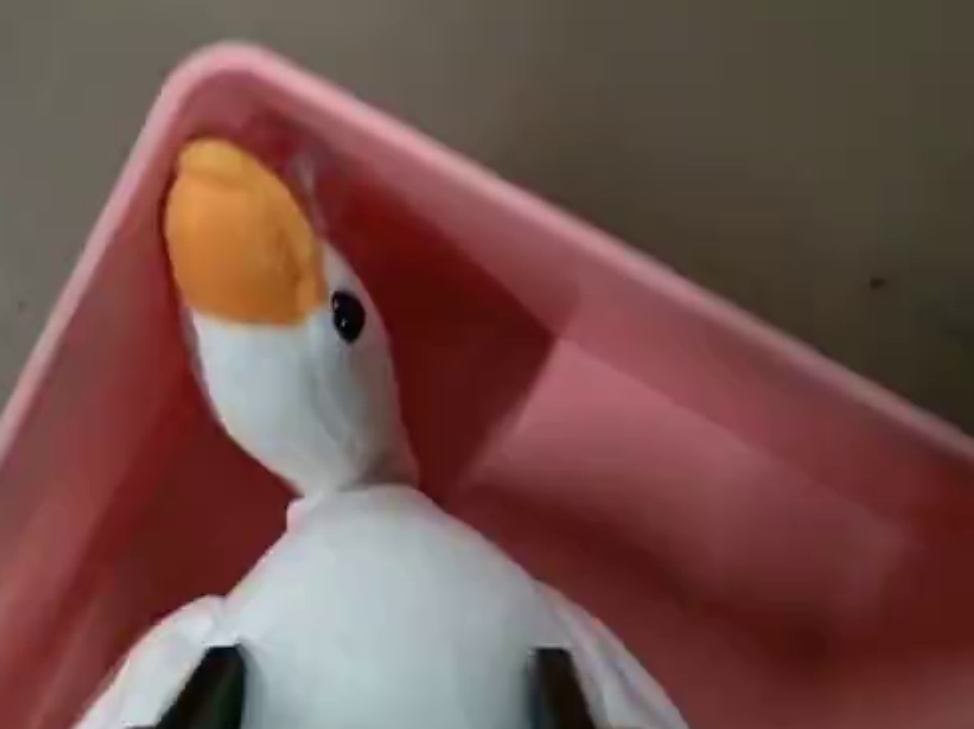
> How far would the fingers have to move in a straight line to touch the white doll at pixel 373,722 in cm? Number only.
2.5
